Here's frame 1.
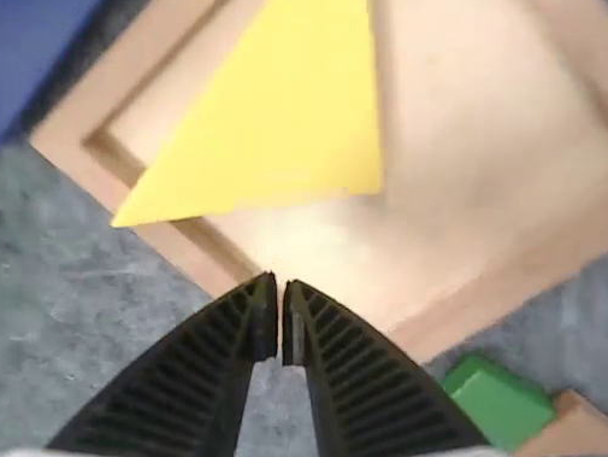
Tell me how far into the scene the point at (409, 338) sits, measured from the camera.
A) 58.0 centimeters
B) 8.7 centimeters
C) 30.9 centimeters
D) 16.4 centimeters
D
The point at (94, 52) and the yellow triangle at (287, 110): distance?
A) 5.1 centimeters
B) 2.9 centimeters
A
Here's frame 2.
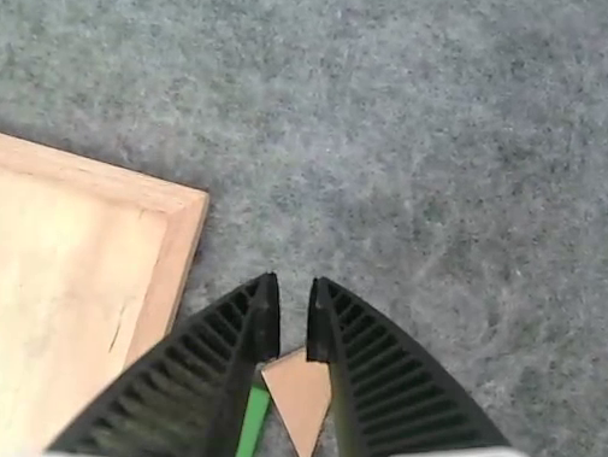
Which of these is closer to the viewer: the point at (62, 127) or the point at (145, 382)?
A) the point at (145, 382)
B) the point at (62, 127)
A
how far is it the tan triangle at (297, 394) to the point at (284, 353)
1.4 centimeters
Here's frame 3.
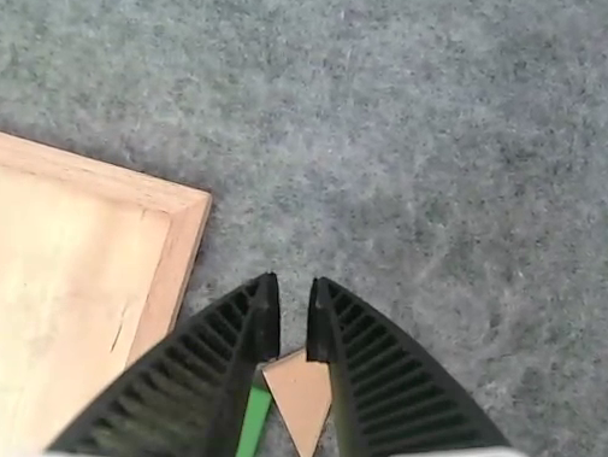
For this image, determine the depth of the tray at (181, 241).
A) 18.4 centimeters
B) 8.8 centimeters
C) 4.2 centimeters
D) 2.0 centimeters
A
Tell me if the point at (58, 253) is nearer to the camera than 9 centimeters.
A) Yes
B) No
B
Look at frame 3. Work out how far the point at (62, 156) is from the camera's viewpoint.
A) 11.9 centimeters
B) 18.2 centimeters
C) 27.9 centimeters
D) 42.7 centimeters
B
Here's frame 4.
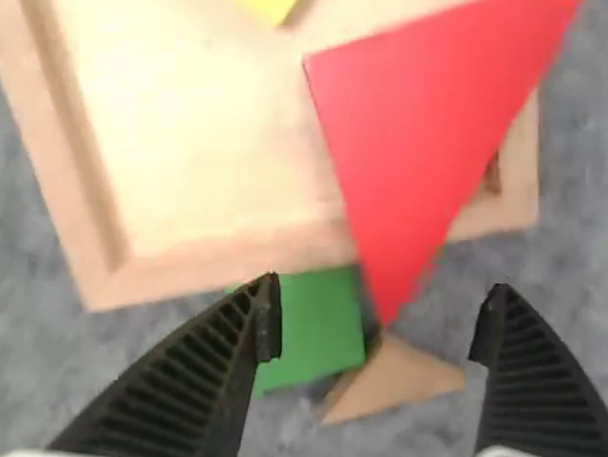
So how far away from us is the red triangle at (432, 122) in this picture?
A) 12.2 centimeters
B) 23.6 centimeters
A
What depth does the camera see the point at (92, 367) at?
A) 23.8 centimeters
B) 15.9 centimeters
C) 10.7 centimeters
B
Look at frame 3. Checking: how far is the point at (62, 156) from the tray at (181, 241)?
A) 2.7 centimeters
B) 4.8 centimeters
B
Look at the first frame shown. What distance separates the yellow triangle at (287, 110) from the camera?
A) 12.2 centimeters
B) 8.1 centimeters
A
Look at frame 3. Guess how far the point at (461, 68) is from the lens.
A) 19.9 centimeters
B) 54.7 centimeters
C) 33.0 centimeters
A
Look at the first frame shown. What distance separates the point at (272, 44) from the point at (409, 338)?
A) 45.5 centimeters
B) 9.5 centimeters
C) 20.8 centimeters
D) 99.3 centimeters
B
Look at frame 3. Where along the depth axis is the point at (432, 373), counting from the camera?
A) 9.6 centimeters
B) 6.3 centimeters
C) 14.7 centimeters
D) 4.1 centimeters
A
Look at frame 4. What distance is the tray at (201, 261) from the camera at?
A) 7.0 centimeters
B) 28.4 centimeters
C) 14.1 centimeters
C
